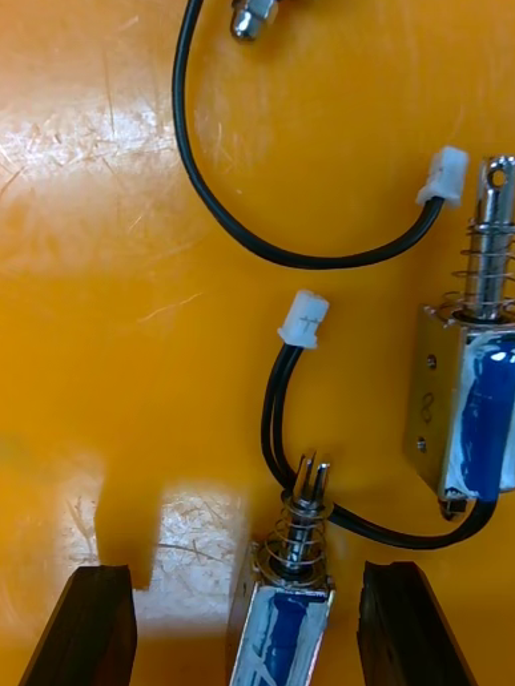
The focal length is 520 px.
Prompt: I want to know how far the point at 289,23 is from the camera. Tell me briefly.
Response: Depth: 0.077 m.

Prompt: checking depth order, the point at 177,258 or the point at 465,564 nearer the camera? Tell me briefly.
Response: the point at 177,258

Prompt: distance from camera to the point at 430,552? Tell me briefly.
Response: It's roughly 0.106 m from the lens.

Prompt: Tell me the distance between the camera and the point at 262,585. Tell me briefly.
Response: 0.093 m, roughly.

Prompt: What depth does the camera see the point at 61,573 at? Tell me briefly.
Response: I'd say 0.106 m.

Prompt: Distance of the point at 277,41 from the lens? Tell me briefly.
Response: Looks like 0.077 m.

